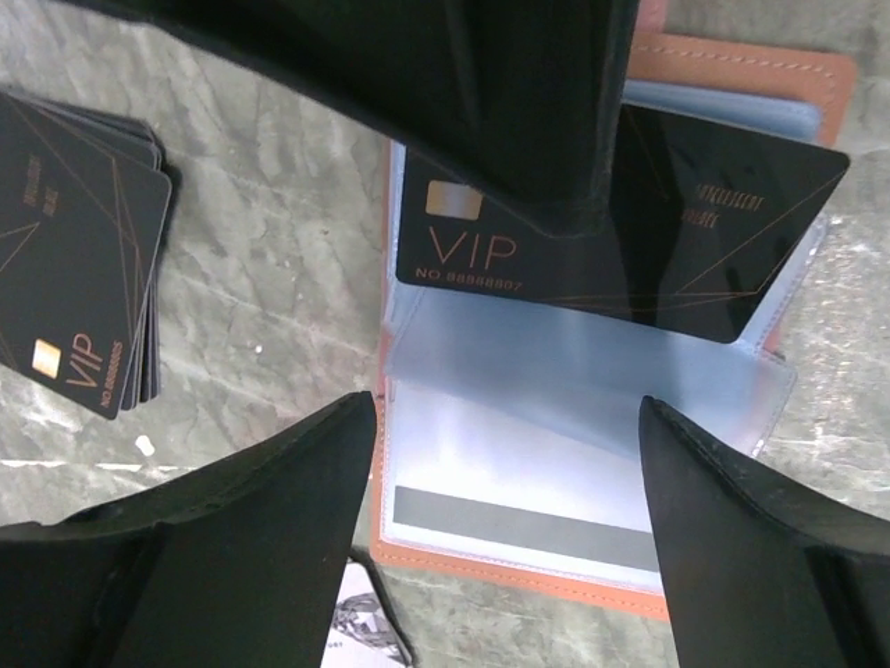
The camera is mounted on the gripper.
### In the camera's view, which way, right or left, should the black card at x=721, y=187 be pushed to move it away from the gripper?
right

### Measuring x from the photo's centre, increasing to the left, is the salmon-tan folding card holder at x=721, y=66's horizontal error positive or negative?
negative

### If the gripper's shell got scuffed by the black card at x=721, y=187, which side, right or left in the camera's view, would the scuff least likely be on?
left

### Would turning the camera left reduce the error in centring the salmon-tan folding card holder at x=721, y=66?
no

